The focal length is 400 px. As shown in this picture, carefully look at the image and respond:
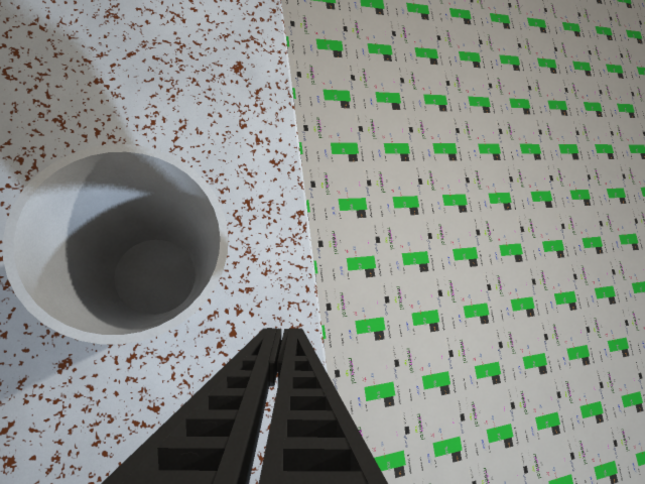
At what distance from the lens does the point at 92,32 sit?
256mm

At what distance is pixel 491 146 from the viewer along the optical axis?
4.780 ft

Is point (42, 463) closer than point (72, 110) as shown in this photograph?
Yes

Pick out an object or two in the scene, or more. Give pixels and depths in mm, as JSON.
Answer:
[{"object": "cup", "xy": [115, 244], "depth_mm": 213}]

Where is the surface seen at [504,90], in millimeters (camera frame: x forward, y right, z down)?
(1533, 696, -580)

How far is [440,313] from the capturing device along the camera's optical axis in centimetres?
125.8

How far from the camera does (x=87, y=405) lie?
213 mm

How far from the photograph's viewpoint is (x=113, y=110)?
0.819 feet

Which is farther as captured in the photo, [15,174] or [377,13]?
[377,13]

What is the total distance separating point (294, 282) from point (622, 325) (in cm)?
165.0

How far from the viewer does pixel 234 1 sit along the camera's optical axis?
0.951 ft

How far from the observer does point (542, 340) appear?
134.3 centimetres

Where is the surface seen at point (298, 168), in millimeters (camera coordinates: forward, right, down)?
(276, -16, -50)

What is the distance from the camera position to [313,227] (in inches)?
47.23

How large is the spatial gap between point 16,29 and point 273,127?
0.537ft

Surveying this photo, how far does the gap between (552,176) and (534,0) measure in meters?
0.794

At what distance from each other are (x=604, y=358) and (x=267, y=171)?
158.8 centimetres

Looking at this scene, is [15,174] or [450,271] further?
[450,271]
